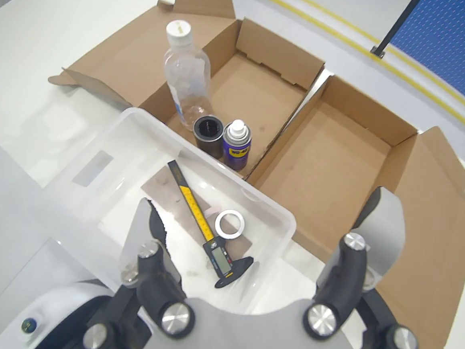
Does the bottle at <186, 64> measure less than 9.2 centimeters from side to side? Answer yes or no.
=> Yes.
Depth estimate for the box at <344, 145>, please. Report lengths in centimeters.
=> It's 41.6 centimeters away.
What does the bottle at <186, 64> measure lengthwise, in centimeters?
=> 17.4 centimeters or so.
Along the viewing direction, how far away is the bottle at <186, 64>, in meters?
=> It's about 0.251 meters away.
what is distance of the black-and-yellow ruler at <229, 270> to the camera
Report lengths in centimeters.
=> It's 29.9 centimeters away.
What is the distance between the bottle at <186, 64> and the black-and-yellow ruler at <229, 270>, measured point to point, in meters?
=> It's about 0.302 meters.
